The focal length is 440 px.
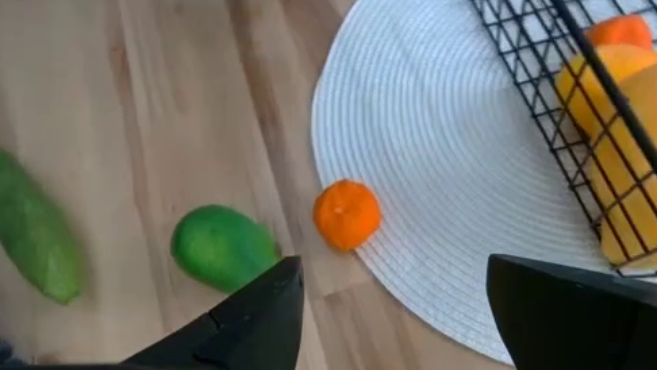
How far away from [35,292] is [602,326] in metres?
0.341

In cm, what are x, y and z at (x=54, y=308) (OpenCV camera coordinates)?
(-18.0, 8.2, 29.7)

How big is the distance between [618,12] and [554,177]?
15.5 centimetres

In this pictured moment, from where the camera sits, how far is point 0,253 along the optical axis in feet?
1.039

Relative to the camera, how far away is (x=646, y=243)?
0.218 meters

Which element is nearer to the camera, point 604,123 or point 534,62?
point 604,123

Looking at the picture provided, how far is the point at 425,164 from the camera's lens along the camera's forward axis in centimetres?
30.3

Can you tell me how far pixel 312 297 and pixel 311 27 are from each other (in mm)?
215

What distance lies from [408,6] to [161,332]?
0.304m

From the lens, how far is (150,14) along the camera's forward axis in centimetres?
38.6

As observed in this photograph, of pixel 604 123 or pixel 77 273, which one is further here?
pixel 77 273

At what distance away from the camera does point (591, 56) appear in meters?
0.176

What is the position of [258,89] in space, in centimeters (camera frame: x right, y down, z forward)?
(-5.3, -7.3, 34.3)

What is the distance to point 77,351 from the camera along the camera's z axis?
284mm

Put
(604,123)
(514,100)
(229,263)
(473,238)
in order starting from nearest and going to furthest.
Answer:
(604,123)
(229,263)
(473,238)
(514,100)

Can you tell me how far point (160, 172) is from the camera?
1.069ft

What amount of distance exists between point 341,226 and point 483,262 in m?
0.095

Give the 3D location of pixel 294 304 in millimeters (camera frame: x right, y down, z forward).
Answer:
(-7, 25, 92)

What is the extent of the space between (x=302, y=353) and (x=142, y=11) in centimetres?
31.3

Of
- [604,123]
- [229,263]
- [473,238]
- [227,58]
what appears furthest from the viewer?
[227,58]

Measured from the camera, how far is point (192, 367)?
56mm

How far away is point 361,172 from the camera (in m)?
0.306
